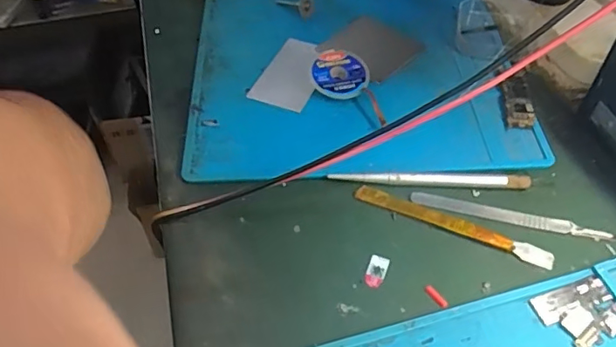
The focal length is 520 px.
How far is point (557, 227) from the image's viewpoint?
31.5 cm

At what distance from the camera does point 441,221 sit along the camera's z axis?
1.038 feet

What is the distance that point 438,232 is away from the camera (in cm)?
31.3

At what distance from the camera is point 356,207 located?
32.8cm

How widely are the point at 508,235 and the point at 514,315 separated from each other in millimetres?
52

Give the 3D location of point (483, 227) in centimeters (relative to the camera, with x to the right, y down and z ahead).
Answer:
(10.6, 3.2, 31.5)

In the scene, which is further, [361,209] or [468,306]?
[361,209]

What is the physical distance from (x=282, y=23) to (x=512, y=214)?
0.20 metres

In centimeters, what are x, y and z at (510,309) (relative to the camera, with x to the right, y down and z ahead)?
(10.9, 7.3, 28.1)

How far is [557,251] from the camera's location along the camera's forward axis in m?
0.30

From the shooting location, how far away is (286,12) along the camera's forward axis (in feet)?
1.14

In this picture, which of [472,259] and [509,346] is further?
[472,259]

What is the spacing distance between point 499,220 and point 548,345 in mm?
79

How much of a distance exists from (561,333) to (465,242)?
0.07 metres

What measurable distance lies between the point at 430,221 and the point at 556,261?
0.07m

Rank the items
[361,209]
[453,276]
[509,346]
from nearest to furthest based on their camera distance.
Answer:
[509,346] → [453,276] → [361,209]

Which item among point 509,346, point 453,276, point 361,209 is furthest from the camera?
point 361,209

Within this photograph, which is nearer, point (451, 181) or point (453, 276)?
point (453, 276)

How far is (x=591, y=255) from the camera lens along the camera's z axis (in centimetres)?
30.3

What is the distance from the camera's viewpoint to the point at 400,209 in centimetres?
32.4

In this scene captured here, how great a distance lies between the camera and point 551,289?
0.942 ft

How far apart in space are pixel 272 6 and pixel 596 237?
24.8cm

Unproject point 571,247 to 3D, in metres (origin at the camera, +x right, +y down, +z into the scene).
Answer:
(0.155, 0.043, 0.307)
